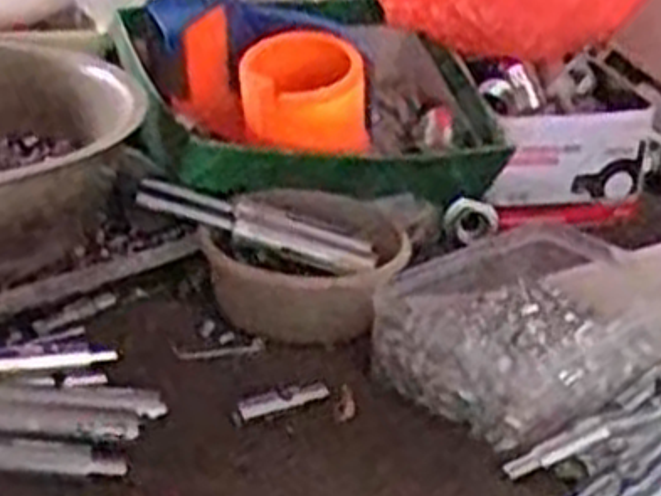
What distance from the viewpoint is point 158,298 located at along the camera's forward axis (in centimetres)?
71.4

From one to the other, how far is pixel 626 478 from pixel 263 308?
20.4 cm

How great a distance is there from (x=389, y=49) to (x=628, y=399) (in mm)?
311

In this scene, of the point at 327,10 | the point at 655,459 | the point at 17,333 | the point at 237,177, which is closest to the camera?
the point at 655,459

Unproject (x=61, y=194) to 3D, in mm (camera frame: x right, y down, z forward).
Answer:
(-134, -27, 622)

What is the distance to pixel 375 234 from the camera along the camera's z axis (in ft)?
2.41

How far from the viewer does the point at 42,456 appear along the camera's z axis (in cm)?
56.3

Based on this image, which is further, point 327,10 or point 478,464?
point 327,10

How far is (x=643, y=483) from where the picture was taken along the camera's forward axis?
574mm

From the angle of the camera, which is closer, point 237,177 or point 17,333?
point 17,333

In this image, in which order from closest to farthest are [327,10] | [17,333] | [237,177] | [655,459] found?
[655,459] → [17,333] → [237,177] → [327,10]

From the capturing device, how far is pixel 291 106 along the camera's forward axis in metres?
0.73

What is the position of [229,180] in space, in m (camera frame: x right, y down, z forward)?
(-0.059, -0.039, 0.733)

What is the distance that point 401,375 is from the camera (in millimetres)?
651

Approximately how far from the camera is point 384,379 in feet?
2.13

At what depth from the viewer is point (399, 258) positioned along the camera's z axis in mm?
685

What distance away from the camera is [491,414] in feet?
1.99

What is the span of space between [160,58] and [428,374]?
1.031 ft

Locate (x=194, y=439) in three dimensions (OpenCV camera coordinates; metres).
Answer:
(-0.064, 0.090, 0.588)

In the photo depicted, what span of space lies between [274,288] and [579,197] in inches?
10.18

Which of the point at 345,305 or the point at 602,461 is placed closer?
the point at 602,461

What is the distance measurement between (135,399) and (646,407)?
0.831ft

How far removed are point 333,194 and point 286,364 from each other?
0.12 m
